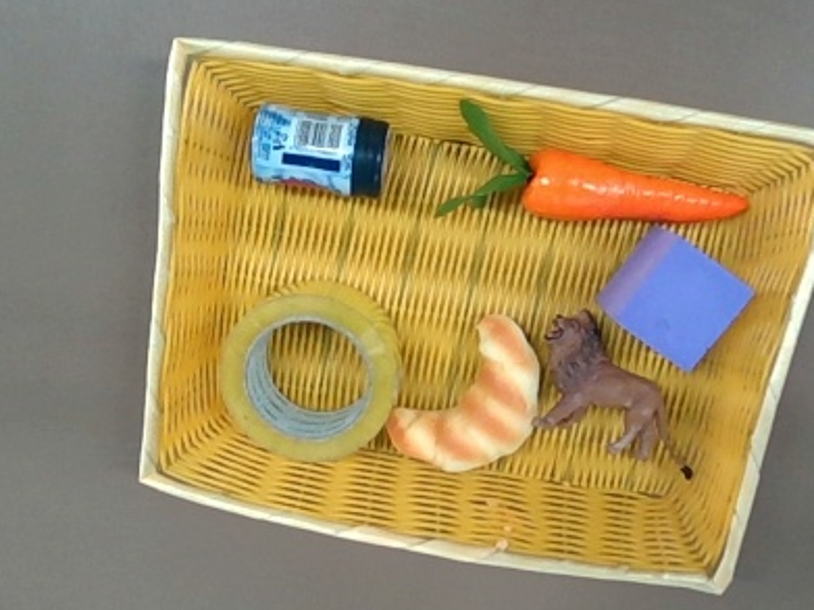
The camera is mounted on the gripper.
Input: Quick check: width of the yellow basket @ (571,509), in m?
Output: 0.381 m
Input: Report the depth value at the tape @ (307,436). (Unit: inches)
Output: 20.6 in
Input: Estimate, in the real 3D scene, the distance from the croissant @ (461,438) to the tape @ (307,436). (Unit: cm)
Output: 10.0 cm
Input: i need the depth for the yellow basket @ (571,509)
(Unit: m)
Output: 0.551 m
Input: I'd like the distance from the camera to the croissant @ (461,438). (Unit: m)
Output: 0.528 m
